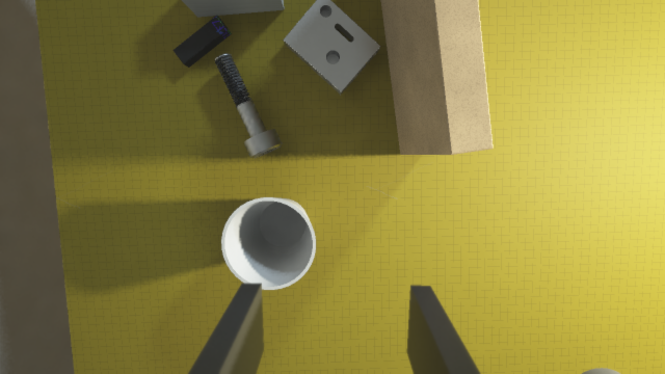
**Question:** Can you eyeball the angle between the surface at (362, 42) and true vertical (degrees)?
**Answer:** 90

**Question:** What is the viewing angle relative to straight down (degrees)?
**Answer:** 5

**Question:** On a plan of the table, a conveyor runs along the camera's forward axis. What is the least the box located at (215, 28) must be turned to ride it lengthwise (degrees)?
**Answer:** 57

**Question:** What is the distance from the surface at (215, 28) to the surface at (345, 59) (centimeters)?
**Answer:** 14.4

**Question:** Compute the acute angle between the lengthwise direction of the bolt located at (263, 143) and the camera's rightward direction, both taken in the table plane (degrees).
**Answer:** 66

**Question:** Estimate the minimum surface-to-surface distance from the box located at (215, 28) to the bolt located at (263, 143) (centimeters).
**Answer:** 2.0

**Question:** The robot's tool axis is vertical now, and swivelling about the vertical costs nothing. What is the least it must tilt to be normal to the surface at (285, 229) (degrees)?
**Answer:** 0

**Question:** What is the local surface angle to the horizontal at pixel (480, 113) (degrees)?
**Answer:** 0

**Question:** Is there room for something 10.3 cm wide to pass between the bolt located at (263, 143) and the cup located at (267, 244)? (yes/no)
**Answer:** No

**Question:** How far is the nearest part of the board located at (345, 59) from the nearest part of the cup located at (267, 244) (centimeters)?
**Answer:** 13.1

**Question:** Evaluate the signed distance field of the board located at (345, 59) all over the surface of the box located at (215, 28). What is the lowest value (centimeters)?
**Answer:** 6.1

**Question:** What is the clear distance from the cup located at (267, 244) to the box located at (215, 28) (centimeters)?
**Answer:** 17.4

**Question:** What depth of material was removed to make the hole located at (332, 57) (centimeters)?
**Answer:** 1.4

